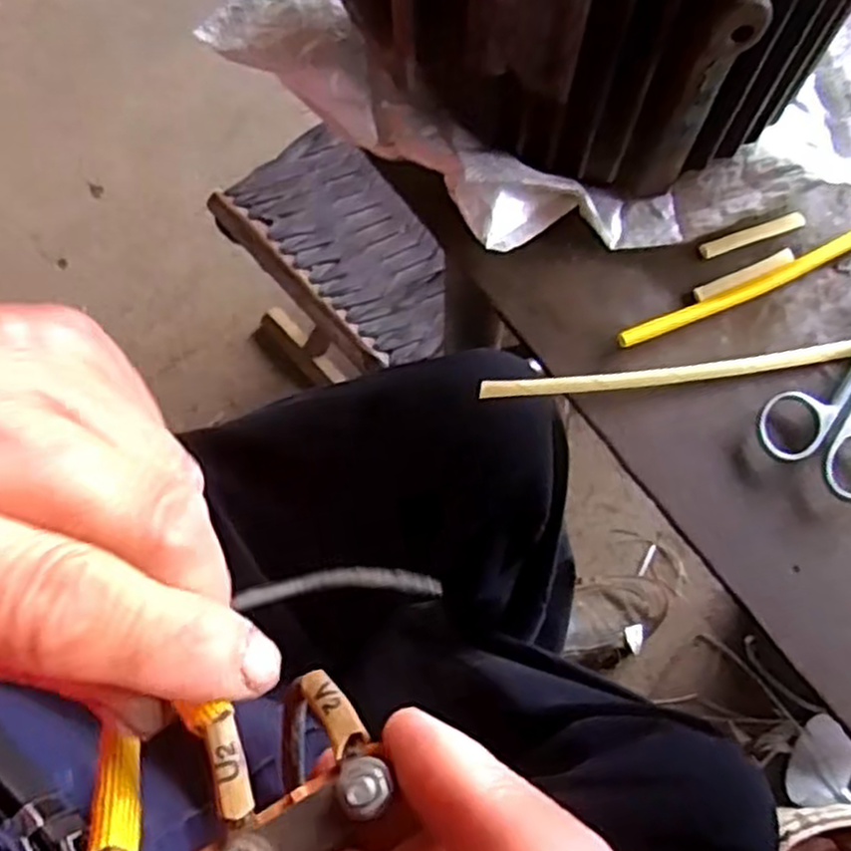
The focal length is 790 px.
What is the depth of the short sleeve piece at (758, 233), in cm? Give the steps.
Edge pixels: (699, 253), (804, 217)
Real size ~ 4.9 cm
Size in the image = sqrt((804 - 699)**2 + (253 - 217)**2) = 111 px
Depth = focal length * real size / size in the image = 790 * 4.9 / 111 = 34.9 cm
